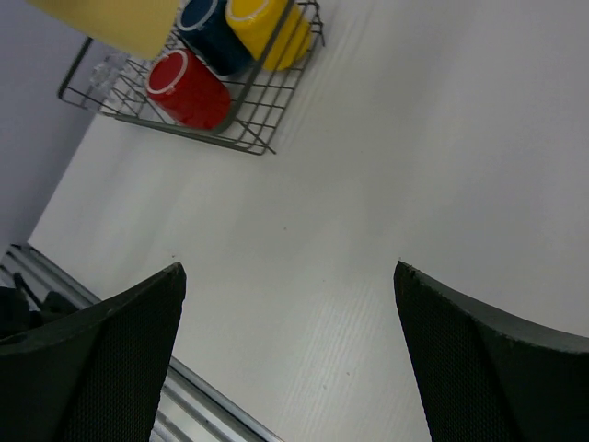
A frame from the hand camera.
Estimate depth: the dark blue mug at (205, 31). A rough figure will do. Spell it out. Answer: Forty-eight centimetres.
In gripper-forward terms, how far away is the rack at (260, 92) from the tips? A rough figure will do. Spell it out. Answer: Forty-one centimetres.
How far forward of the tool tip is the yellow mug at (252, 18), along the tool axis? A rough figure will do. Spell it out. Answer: Thirty-eight centimetres.
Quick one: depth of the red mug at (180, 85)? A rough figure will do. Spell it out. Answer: Forty-five centimetres.
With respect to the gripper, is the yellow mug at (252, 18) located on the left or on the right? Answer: Left.
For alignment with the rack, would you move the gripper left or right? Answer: Left.
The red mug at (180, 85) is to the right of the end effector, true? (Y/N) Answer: N.
